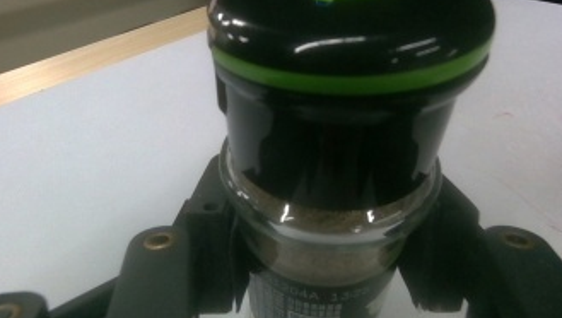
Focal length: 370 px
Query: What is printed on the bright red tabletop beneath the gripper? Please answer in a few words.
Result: The tabletop is white, not red.
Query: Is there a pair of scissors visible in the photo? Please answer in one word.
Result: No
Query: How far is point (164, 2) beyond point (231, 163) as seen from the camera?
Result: About 134.5 cm.
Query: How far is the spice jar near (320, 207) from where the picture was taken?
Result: 6.4 cm from the camera.
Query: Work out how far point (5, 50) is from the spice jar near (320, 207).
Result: ~144.1 cm
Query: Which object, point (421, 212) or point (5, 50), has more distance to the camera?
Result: It's point (5, 50).
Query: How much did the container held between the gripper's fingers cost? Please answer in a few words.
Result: The photo cannot show its price.
